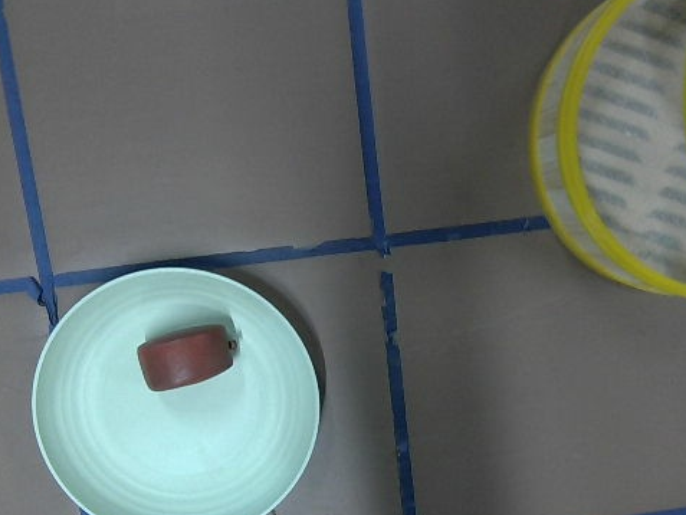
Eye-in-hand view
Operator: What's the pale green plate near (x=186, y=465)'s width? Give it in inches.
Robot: 7.9
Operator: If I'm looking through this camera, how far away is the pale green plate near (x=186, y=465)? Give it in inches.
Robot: 19.6
